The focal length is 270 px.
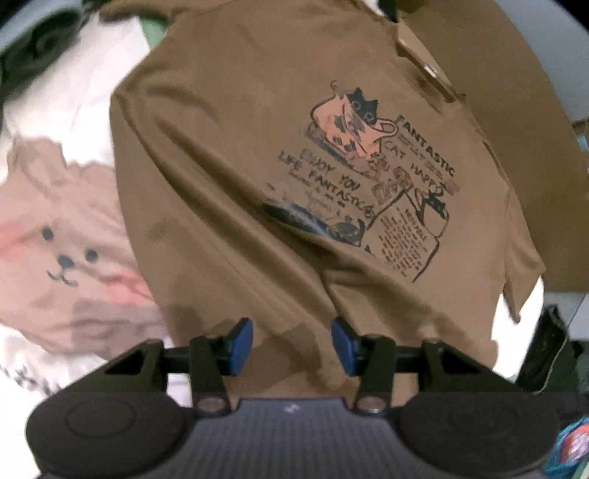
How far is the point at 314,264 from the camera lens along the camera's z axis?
21.3cm

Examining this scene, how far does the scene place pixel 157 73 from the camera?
175mm

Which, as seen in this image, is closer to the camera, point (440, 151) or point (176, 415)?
point (176, 415)

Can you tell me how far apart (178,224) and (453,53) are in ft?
1.977

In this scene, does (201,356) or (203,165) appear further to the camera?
(203,165)

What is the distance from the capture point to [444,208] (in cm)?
29.5

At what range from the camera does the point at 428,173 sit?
0.962ft

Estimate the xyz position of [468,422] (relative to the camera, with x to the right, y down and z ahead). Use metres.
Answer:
(0.040, 0.039, 0.046)

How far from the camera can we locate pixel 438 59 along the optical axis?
41.0 centimetres

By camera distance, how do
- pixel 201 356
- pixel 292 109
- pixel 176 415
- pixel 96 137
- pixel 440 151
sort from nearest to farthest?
pixel 176 415
pixel 201 356
pixel 96 137
pixel 292 109
pixel 440 151

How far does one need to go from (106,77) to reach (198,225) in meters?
0.174

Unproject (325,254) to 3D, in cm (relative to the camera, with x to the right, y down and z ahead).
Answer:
(2.2, -0.1, 21.1)

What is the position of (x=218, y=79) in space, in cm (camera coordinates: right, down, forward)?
(-7.0, -15.6, 19.9)

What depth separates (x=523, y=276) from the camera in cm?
38.4

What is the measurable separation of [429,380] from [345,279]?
0.149m

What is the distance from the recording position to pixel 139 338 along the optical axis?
17.2 cm

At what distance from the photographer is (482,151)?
0.356 m

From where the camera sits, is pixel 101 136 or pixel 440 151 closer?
pixel 101 136

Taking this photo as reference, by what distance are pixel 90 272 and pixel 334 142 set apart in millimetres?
236

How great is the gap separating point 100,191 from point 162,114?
0.077 m

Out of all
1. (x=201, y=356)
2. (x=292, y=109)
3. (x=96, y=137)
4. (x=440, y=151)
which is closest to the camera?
(x=201, y=356)

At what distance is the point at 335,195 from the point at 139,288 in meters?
0.178

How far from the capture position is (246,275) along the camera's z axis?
0.198 metres
